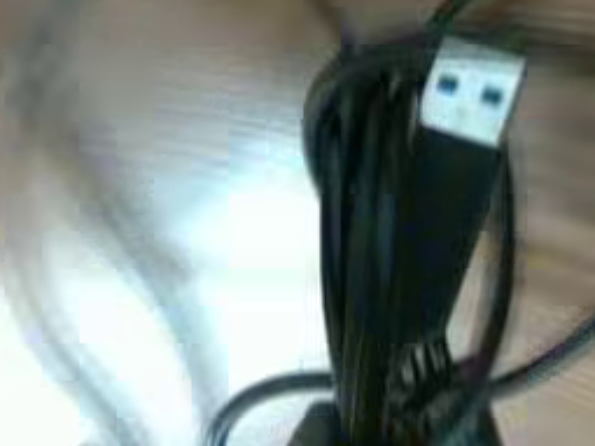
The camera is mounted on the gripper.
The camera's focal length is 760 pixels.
Input: Find the depth of pixel x=549, y=430. No need to be exact.
Output: 7 inches, roughly.
Input: What distance is pixel x=120, y=166 from the camera at? No need to be exact.
Output: 11 inches.
Input: Is it pixel x=248, y=68 or pixel x=222, y=304 that's farther from the camera?
Output: That's pixel x=222, y=304.
Input: Order pixel x=40, y=211 and pixel x=507, y=358 by distance to the camera: which is closest?
Output: Pixel x=507, y=358, by the look of it.
Input: What's the camera depth reading for pixel x=521, y=435? No need to be exact.
Output: 8 inches, roughly.
Input: what is distance between pixel x=120, y=166 and pixel x=507, y=358
No need to be exact.
Output: approx 6 inches
